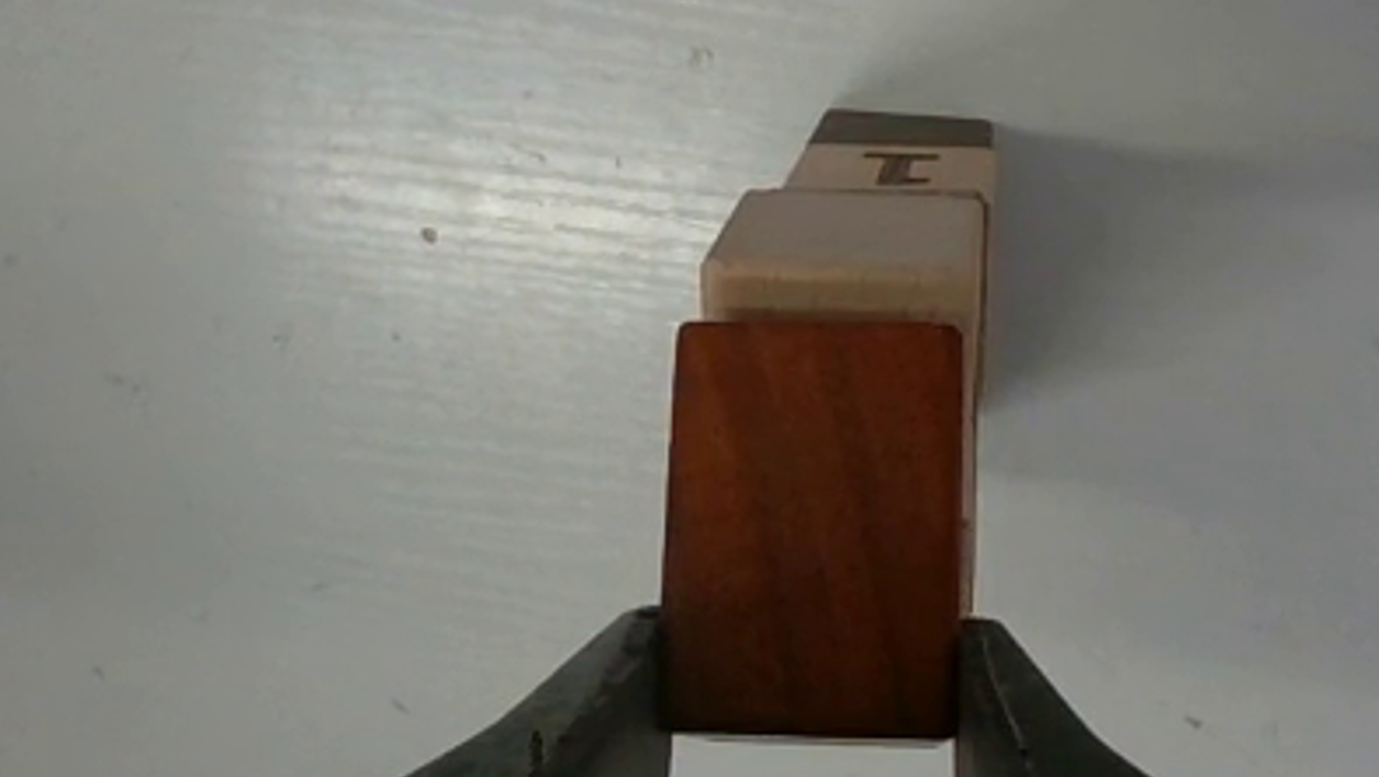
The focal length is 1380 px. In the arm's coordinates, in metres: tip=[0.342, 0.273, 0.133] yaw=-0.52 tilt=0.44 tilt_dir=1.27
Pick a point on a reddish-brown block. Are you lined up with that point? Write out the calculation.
Reddish-brown block: at (810, 526)
Where the gripper would land: (812, 649)
Offset right in the picture ≈ 0.001 m
Offset up in the picture ≈ 0.017 m
Picture right, in the arm's axes = (cos(yaw), sin(yaw)) = (cos(-0.52), sin(-0.52)) = (0.868, -0.497)
Picture up, in the arm's axes = (-sin(yaw), cos(yaw)) = (0.497, 0.868)
Move = offset right * picture right + offset up * picture up = 0.001 * (0.868, -0.497) + 0.017 * (0.497, 0.868) = (0.009, 0.014) m
New position = tip + move = (0.342, 0.273) + (0.009, 0.014) = (0.351, 0.287) m
Distance to move = sqrt(0.009^2 + 0.014^2) = 0.017 m
Lined up (within 0.02 m)? 0.017 < 0.02, so yes
